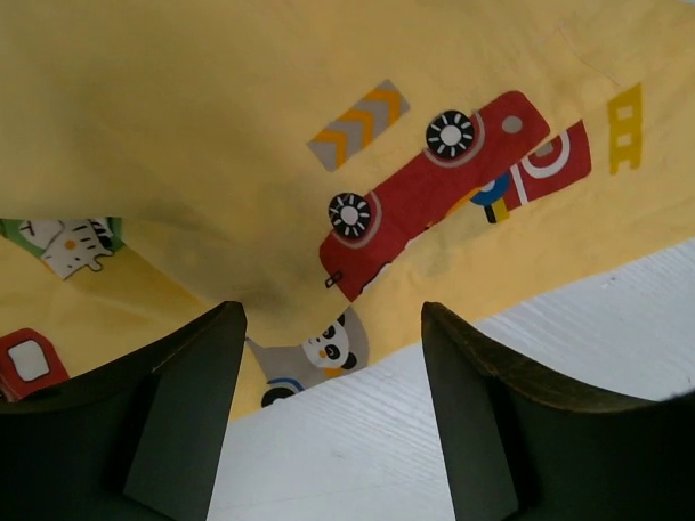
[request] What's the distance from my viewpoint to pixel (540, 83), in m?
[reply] 0.162 meters
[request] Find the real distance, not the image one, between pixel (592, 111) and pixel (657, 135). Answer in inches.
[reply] 1.1 inches
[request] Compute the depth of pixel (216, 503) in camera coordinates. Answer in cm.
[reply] 22.2 centimeters
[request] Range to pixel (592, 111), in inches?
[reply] 6.6 inches
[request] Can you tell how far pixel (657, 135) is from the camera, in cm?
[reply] 17.0 centimeters
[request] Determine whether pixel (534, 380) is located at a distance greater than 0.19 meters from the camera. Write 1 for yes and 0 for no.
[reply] 0
